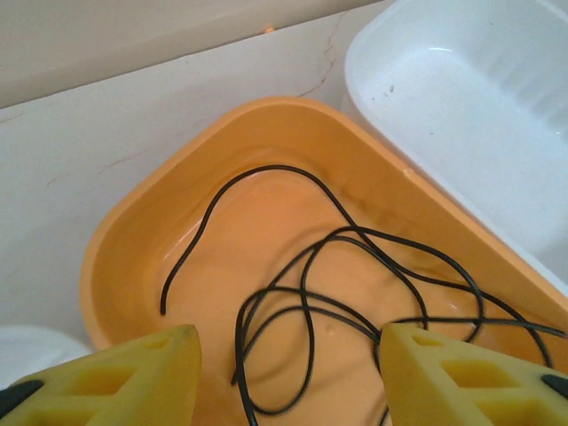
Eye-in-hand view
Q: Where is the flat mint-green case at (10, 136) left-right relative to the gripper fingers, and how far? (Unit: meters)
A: This image doesn't seem to have a flat mint-green case in it.
